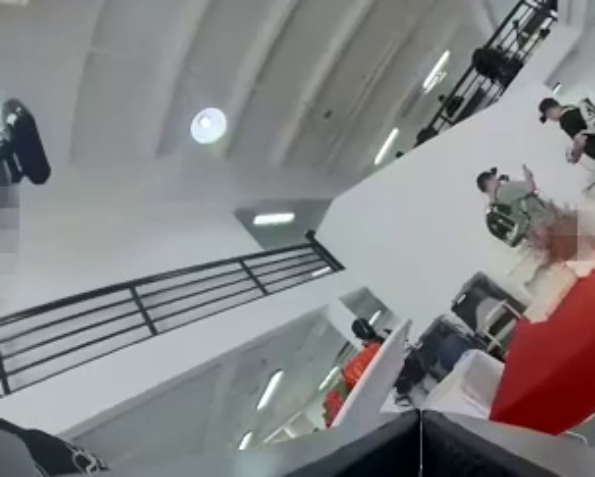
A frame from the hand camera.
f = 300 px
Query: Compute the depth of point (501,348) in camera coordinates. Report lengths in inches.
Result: ~84.2 in
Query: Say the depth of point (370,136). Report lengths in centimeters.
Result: ~689.7 cm
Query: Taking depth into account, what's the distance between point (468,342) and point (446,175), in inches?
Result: ~86.6 in
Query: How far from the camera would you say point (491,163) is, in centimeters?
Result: ~311.2 cm
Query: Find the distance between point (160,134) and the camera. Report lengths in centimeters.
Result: ~518.5 cm
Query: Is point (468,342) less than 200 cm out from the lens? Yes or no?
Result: No
